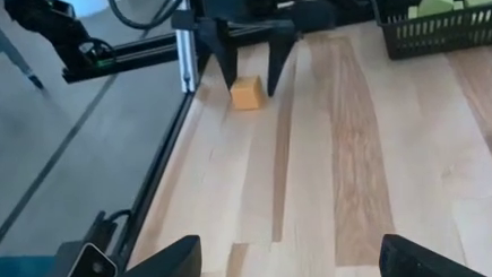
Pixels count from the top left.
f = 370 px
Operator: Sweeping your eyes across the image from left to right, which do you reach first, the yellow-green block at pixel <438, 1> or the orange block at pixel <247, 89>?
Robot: the orange block
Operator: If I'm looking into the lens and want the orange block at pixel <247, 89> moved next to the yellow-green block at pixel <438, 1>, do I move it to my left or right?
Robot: left
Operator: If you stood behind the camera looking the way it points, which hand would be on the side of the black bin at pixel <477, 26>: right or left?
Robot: right
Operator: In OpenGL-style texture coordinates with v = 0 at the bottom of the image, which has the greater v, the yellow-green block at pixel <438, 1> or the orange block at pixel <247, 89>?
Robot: the yellow-green block
